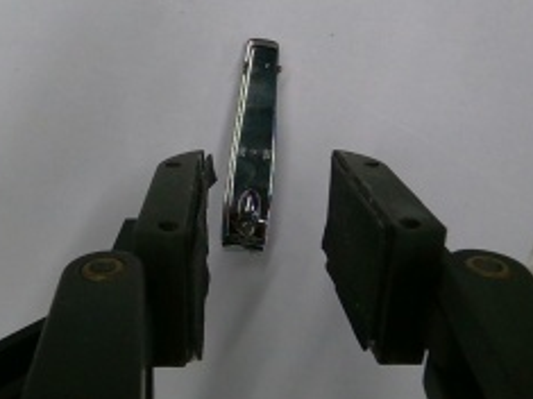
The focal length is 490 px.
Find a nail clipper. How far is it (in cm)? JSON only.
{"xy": [252, 143], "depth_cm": 12.8}
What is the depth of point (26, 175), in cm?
12.9
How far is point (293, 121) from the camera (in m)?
0.136
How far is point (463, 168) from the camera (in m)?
0.140
